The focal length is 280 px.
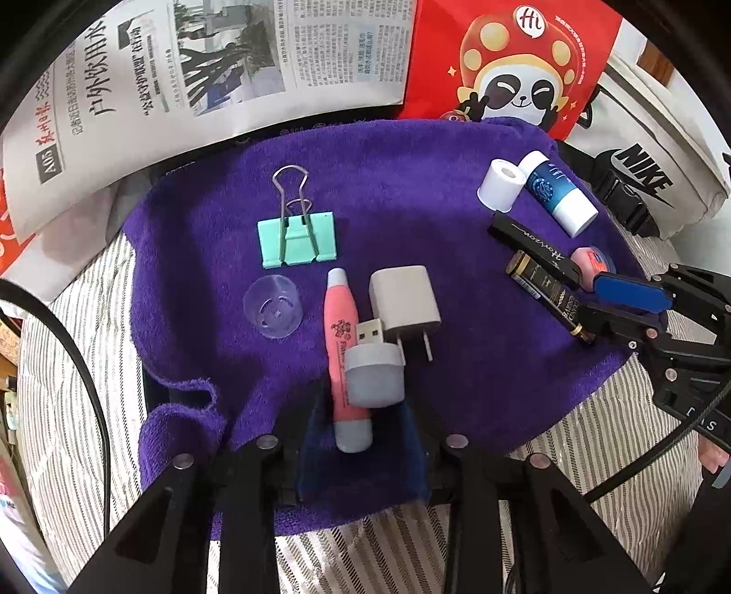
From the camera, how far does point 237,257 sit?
15.1 cm

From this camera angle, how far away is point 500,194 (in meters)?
0.167

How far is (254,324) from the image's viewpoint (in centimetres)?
13.7

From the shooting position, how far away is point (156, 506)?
0.144 ft

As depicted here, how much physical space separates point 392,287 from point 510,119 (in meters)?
0.217

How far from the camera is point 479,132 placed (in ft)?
0.599

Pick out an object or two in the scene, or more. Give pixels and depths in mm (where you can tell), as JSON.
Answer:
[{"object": "clear plastic cap", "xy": [273, 308]}, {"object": "mint binder clip", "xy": [297, 240], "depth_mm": 143}, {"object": "white wall charger", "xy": [405, 301], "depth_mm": 120}, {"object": "grey USB plug-in light", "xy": [374, 373], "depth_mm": 102}, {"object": "pink pen", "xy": [338, 356], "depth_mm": 121}]

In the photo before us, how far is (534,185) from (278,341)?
0.738ft

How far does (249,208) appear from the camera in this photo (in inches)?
6.35

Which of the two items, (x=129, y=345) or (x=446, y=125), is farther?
(x=446, y=125)

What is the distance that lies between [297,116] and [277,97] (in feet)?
0.066

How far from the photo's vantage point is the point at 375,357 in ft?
0.337

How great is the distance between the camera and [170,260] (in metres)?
0.126

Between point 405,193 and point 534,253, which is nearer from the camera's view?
point 534,253

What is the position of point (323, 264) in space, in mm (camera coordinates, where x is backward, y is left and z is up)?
(-153, 21, 29)

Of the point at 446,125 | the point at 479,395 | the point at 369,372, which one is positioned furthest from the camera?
the point at 446,125

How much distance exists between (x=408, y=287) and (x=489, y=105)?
0.657 feet

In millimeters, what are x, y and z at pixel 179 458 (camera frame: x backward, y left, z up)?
(-61, 52, -41)
